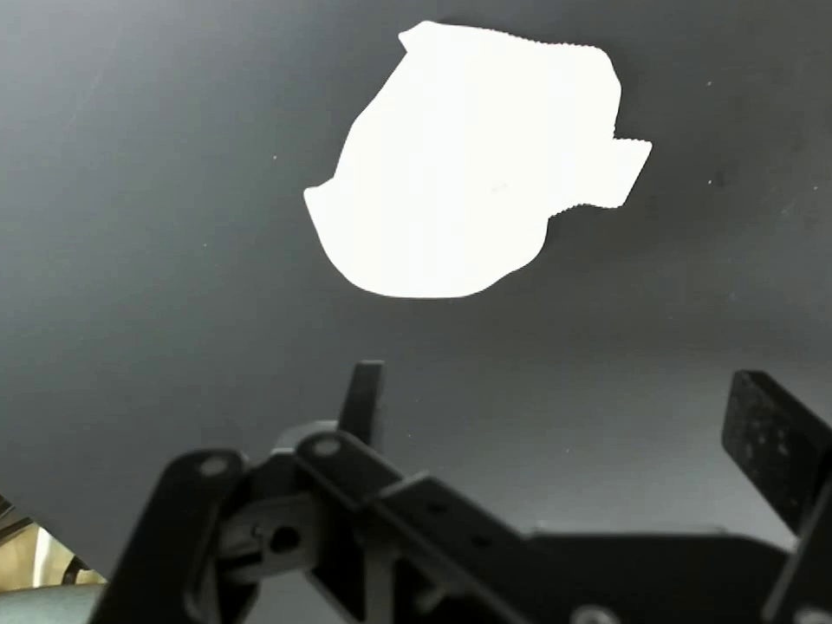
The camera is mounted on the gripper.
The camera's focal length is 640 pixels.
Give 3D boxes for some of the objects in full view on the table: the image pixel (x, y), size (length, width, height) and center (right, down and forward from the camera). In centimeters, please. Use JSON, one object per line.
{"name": "white candy wrapper", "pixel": [450, 181], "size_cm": [16.2, 11.3, 7.5], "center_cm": [3.7, -7.0, 30.9]}

